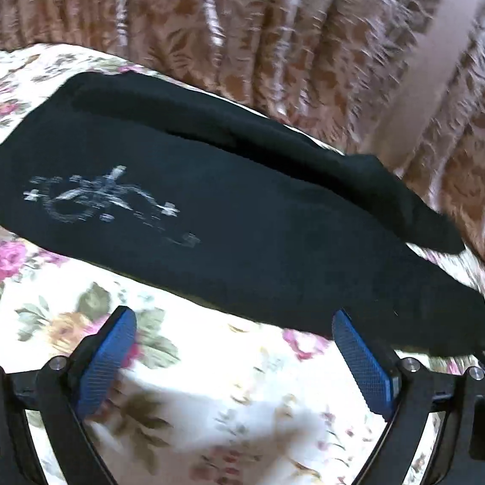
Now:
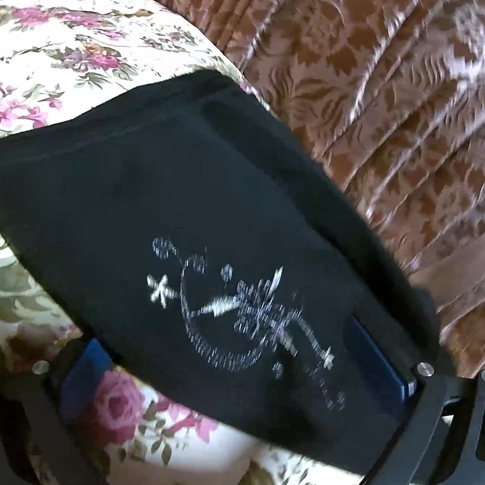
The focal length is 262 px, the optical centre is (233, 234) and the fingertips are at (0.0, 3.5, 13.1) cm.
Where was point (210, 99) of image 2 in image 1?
[78, 93]
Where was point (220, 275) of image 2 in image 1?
[70, 180]
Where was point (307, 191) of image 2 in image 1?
[163, 114]
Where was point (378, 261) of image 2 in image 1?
[239, 136]
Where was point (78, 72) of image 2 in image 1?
out of view
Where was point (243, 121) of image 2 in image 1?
[105, 94]
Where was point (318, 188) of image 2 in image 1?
[172, 108]
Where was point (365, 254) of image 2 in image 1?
[228, 136]
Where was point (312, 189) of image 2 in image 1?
[167, 111]
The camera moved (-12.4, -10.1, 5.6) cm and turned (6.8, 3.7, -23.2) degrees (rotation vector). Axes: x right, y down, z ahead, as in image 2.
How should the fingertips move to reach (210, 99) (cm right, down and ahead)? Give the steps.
Same point in image 1: (78, 93)
Lens distortion: too large to triangulate
Estimated depth ≈ 22.1 cm
Right of the camera ≈ -2.2 cm
Down from the camera ≈ -12.6 cm
Offset = (right, down, depth) - fingertips = (-2.2, -12.6, 22.1) - (0.0, 3.5, 13.1) = (-2.2, -16.1, 9.0) cm
Between the fingers? no
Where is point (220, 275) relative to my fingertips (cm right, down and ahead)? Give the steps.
Same point in image 1: (70, 180)
Lens distortion: too large to triangulate
Estimated depth ≈ 13.1 cm
Right of the camera = (x - centre x) · depth / focal length = (220 - 233) · 13.1 / 262 = -0.6 cm
Down from the camera = (y - centre y) · depth / focal length = (275 - 234) · 13.1 / 262 = 2.1 cm
Offset = (right, down, depth) - fingertips = (-0.6, 2.1, 13.1) - (0.0, 3.5, 13.1) = (-0.6, -1.4, 0.0) cm
Between the fingers? maybe
